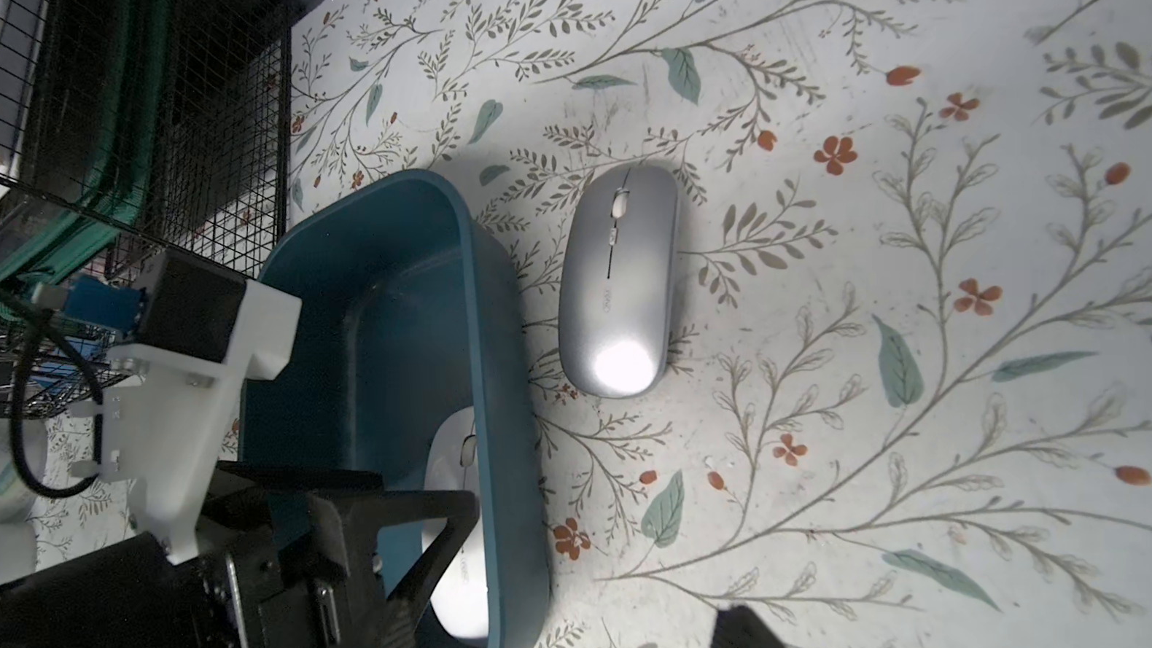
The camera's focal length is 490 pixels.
Could you tell me how long the grey mouse at column 617, row 267 is in the real world?
Approx. 4.4 inches

Can I get the width of the grey mouse at column 617, row 267?
Approx. 2.1 inches

Need depth of the white mouse at column 452, row 464 from the camera.
Approx. 10.0 inches

i need the depth for the grey mouse at column 617, row 267
Approx. 9.2 inches

